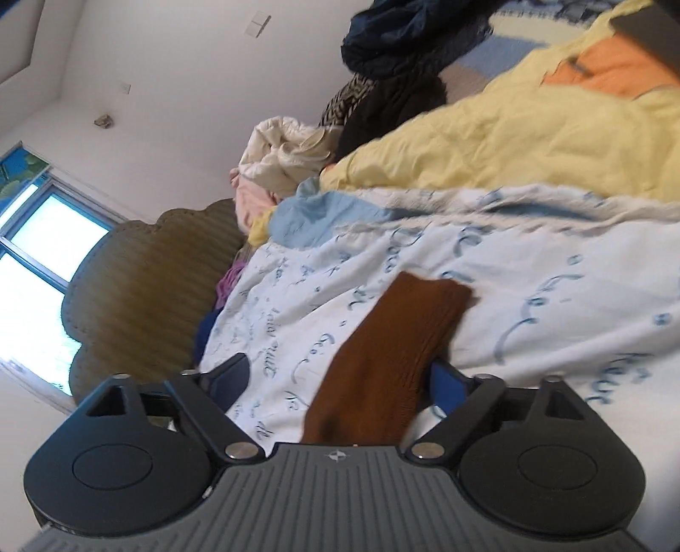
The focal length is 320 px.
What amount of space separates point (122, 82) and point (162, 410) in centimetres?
263.2

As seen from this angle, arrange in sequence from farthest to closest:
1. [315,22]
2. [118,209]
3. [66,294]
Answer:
[118,209] > [315,22] > [66,294]

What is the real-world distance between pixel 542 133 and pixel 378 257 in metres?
0.120

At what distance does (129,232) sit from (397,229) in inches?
72.07

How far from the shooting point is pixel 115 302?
1286 mm

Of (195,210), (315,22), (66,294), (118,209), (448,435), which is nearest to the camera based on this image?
(448,435)

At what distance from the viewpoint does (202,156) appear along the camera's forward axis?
2.039 m

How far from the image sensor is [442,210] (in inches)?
6.36

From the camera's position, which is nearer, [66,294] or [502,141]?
[502,141]

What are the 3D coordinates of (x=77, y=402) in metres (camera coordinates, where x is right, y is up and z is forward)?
(-1.121, -0.515, 0.950)

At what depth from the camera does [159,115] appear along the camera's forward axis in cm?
179.7

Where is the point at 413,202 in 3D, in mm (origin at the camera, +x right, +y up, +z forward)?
(47, 50, 186)

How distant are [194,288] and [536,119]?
1736 millimetres

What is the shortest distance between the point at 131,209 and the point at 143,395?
6.700 ft

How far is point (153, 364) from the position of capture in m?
1.269

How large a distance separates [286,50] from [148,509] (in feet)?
6.647

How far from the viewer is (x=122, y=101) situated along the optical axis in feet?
5.539

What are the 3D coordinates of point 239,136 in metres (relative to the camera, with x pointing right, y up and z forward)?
(-0.655, 1.003, 1.918)

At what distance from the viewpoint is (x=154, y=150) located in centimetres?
195.7

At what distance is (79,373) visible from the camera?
1.015m

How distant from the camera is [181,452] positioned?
5.1 centimetres

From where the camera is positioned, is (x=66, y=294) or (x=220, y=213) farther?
(x=220, y=213)
